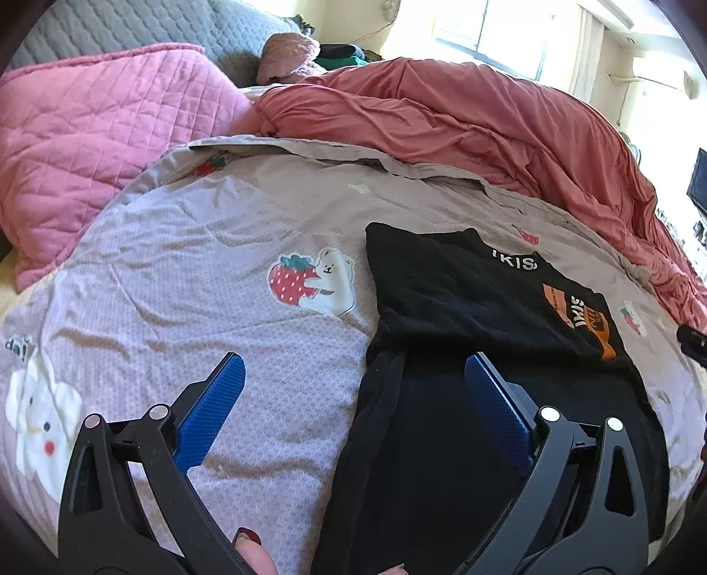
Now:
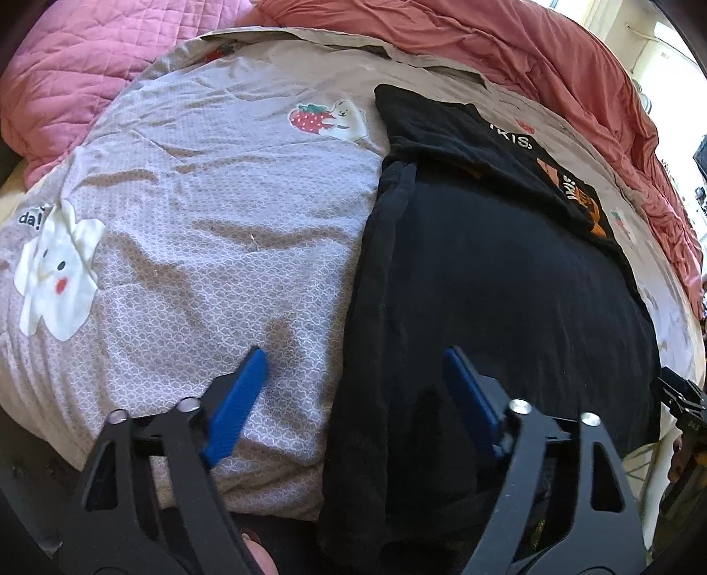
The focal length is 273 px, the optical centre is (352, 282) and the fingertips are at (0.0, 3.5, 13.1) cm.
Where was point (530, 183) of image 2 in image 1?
[537, 338]
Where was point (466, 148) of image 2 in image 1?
[463, 315]
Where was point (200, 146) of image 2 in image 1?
[173, 314]
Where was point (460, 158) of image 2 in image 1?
[455, 336]
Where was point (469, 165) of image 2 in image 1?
[466, 340]
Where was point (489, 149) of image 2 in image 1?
[491, 302]
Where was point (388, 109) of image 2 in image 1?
[378, 265]
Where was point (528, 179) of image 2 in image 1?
[534, 334]
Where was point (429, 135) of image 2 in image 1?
[422, 300]
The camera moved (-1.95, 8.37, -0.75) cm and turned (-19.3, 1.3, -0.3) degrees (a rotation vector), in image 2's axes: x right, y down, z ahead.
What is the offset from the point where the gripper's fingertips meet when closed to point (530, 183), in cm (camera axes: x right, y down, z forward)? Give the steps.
In image 1: (537, 338)
Lens distortion: too large to triangulate
Estimated depth ≈ 22.9 cm
Right of the camera ≈ 18.8 cm
Down from the camera ≈ -10.5 cm
Offset = (right, down, depth) − fingertips = (18.8, -10.5, 22.9) − (0.0, 3.5, 13.1) = (18.8, -14.0, 9.8) cm
Would closing now pinch that exact spot? no
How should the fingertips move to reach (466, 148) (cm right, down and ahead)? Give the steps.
In image 1: (463, 315)
Lens distortion: too large to triangulate
Estimated depth ≈ 21.9 cm
Right of the camera ≈ 10.8 cm
Down from the camera ≈ -12.7 cm
Offset = (right, down, depth) − fingertips = (10.8, -12.7, 21.9) − (0.0, 3.5, 13.1) = (10.8, -16.2, 8.8) cm
Would closing now pinch that exact spot? no
